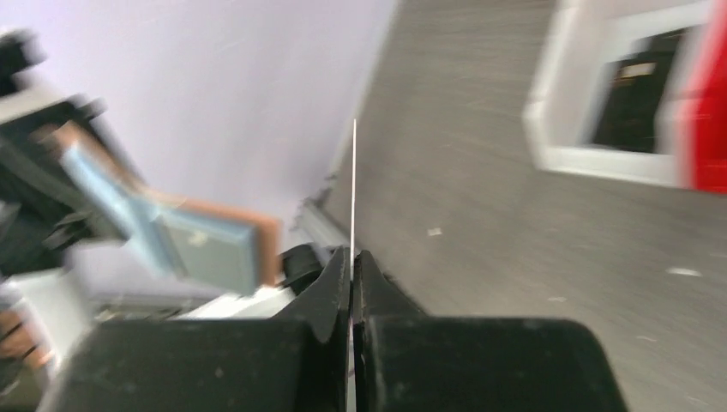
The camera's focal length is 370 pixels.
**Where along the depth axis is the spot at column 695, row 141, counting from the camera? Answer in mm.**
259 mm.

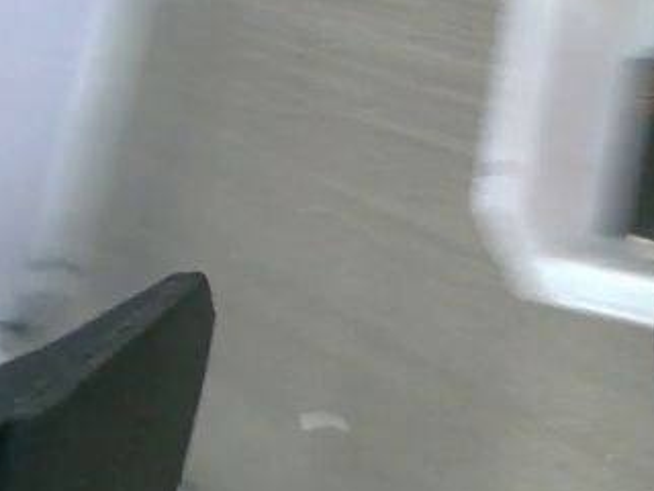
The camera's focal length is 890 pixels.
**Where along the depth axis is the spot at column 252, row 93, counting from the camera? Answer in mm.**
593 mm.

